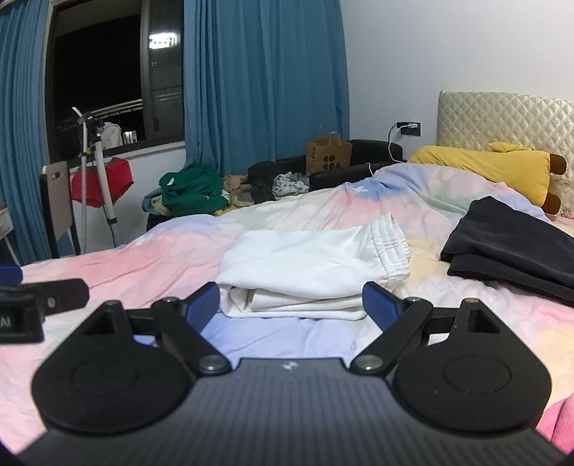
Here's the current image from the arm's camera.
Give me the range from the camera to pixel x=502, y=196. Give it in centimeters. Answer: 62.0 centimeters
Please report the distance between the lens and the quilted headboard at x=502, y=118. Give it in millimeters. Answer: 1053 millimeters
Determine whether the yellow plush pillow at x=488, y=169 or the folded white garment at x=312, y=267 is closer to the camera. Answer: the folded white garment
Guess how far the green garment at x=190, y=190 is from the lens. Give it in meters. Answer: 1.532 meters
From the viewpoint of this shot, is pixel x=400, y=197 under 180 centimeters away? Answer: yes
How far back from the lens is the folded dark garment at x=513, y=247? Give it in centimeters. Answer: 38.4 centimeters
